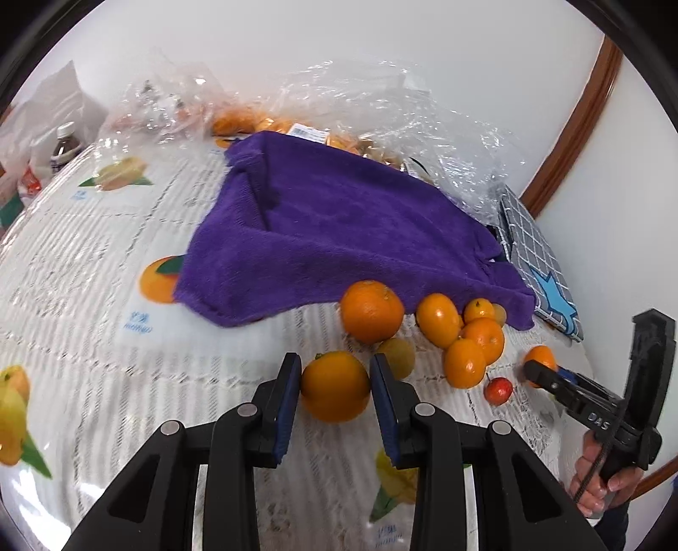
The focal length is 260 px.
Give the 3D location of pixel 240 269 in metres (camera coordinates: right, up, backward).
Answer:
(-0.051, 0.013, -0.133)

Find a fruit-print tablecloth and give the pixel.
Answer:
(85, 297)

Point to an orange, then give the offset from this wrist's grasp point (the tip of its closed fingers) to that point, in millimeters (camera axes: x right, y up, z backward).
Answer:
[336, 387], offset (1, -3, 29)

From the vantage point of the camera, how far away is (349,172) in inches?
12.13

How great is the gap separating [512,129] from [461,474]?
2.373 ft

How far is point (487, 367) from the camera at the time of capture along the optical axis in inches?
7.76

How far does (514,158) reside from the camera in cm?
50.4

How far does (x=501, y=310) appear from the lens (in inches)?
8.71

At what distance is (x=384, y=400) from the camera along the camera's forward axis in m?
0.09

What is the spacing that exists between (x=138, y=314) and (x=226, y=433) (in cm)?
9.8

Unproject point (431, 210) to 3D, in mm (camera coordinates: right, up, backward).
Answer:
(141, 122, -349)

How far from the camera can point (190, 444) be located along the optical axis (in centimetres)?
6.2

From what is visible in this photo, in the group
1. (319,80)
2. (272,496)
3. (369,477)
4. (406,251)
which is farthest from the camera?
(319,80)

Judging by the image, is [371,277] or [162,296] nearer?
[162,296]

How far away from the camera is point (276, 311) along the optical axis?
0.508ft

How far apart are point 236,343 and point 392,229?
0.666 feet

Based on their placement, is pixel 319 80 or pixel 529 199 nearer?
pixel 319 80

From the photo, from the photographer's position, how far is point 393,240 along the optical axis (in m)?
0.26

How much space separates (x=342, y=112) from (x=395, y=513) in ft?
1.58
